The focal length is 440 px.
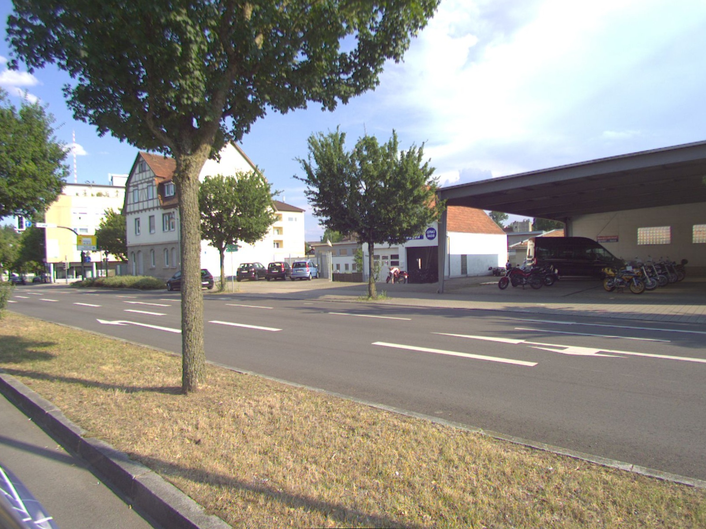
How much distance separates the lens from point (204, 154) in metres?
4.33

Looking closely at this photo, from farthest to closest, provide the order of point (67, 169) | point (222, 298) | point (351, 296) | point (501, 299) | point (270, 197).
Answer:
point (270, 197), point (222, 298), point (351, 296), point (501, 299), point (67, 169)

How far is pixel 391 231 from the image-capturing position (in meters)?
18.7

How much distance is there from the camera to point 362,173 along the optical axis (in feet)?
60.8

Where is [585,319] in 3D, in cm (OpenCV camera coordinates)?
(613, 141, 1157)

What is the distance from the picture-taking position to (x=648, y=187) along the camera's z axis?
21.9 m

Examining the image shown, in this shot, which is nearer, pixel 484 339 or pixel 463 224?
pixel 484 339

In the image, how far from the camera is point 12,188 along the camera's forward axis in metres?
10.6

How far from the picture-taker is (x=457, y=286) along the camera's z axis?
25.1m

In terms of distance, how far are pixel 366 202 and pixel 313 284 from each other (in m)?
12.9

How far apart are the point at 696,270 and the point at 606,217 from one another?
6782 millimetres

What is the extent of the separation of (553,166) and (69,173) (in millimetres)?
16556

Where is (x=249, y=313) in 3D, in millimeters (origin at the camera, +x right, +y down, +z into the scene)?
(-3524, 1616, 14953)

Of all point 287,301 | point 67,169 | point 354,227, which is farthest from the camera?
point 287,301

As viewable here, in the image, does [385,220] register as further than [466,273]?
No

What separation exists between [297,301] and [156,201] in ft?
81.0

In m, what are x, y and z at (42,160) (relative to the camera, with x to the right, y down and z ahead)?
(-8.42, -2.74, 11.98)

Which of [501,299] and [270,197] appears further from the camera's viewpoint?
[270,197]

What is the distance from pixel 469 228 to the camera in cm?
3563

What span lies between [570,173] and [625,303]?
525 cm

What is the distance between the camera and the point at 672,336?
8.70m

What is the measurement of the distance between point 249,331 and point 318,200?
10412 mm

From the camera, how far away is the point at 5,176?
442 inches
